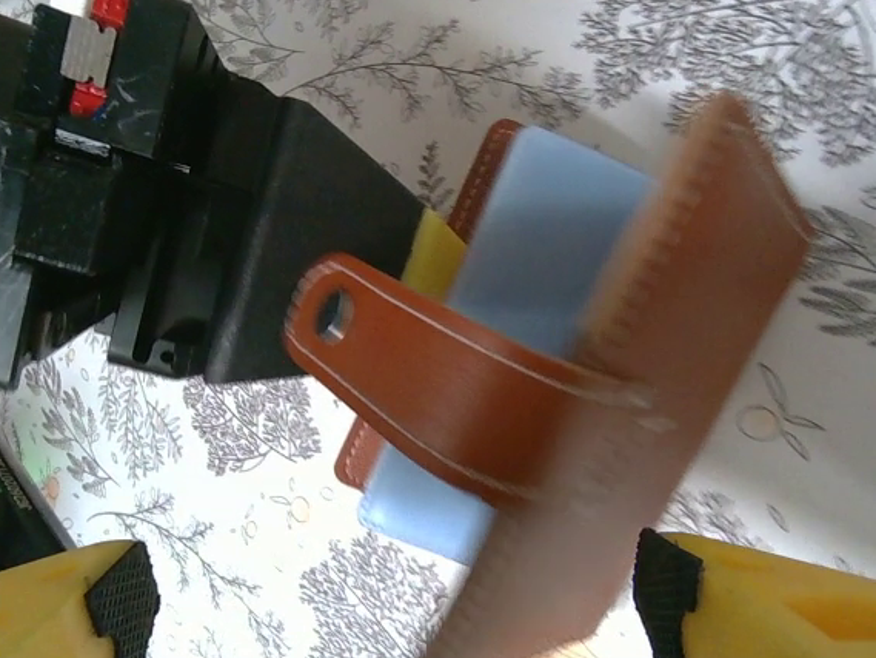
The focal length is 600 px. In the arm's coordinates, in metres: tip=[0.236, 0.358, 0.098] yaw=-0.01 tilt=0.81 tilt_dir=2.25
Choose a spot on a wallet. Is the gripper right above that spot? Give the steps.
Wallet: at (461, 382)
Going straight down, the gripper lands at: (565, 505)
Gap right in the image: about 0.020 m (measured in the arm's xy plane; from this camera angle, the point appears left of the landing spot)
Gap up in the image: about 0.026 m
Image right, in the arm's axes = (cos(yaw), sin(yaw)) = (cos(-0.01), sin(-0.01)) = (1.000, -0.010)
Image up, in the arm's axes = (-sin(yaw), cos(yaw)) = (0.010, 1.000)
Move = gap right * image right + gap up * image up = 0.020 * (1.000, -0.010) + 0.026 * (0.010, 1.000) = (0.020, 0.026) m
Target = tip + move = (0.236, 0.358) + (0.020, 0.026) = (0.256, 0.384) m
Length of the move = sqrt(0.020^2 + 0.026^2) = 0.033 m
Lined up (within 0.02 m)? 0.033 >= 0.02, so no
